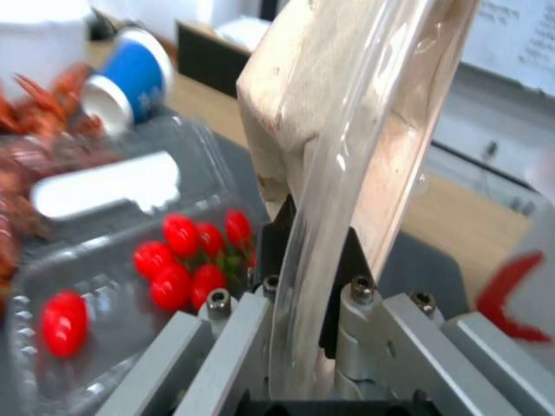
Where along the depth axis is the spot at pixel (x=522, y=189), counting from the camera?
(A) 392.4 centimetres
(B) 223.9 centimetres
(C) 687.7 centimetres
B
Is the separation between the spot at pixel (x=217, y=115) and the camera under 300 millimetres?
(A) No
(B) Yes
A
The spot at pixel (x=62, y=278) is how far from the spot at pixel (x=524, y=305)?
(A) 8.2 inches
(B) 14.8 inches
B
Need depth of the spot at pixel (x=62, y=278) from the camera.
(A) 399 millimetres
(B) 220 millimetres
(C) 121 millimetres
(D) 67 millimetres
B
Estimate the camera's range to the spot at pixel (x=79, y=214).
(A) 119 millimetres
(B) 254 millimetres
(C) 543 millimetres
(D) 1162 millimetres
B
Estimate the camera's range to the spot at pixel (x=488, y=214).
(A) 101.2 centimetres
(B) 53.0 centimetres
B
